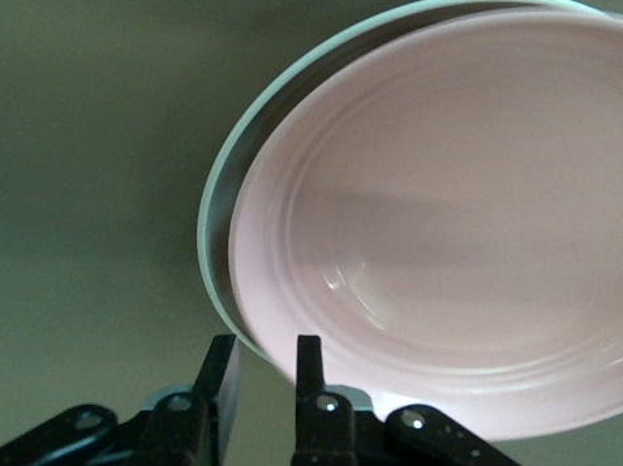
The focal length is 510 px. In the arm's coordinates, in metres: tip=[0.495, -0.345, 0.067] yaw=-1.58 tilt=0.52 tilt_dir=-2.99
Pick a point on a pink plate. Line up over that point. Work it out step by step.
Pink plate: at (490, 221)
Spot straight below the gripper: (258, 235)
Offset right in the picture ≈ 0.106 m
Offset up in the picture ≈ -0.005 m (measured in the arm's xy plane; from this camera angle, the point appears above the landing spot)
Picture right, in the arm's axes = (cos(yaw), sin(yaw)) = (cos(-1.58), sin(-1.58)) = (-0.009, -1.000)
Picture up, in the arm's axes = (-sin(yaw), cos(yaw)) = (1.000, -0.009)
Move = offset right * picture right + offset up * picture up = 0.106 * (-0.009, -1.000) + (-0.005) * (1.000, -0.009) = (-0.006, -0.106) m
Target = tip + move = (0.495, -0.345) + (-0.006, -0.106) = (0.489, -0.451) m
Distance to move = sqrt((-0.006)^2 + (-0.106)^2) = 0.106 m
Lined up before moving (within 0.02 m)? 0.106 >= 0.02, so no
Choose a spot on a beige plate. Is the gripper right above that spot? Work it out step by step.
Beige plate: at (463, 208)
Spot straight below the gripper: (258, 235)
Offset right in the picture ≈ 0.091 m
Offset up in the picture ≈ 0.003 m
Picture right, in the arm's axes = (cos(yaw), sin(yaw)) = (cos(-1.58), sin(-1.58)) = (-0.009, -1.000)
Picture up, in the arm's axes = (-sin(yaw), cos(yaw)) = (1.000, -0.009)
Move = offset right * picture right + offset up * picture up = 0.091 * (-0.009, -1.000) + 0.003 * (1.000, -0.009) = (0.002, -0.091) m
Target = tip + move = (0.495, -0.345) + (0.002, -0.091) = (0.497, -0.436) m
Distance to move = sqrt(0.002^2 + (-0.091)^2) = 0.091 m
Lined up (within 0.02 m)? 0.091 >= 0.02, so no
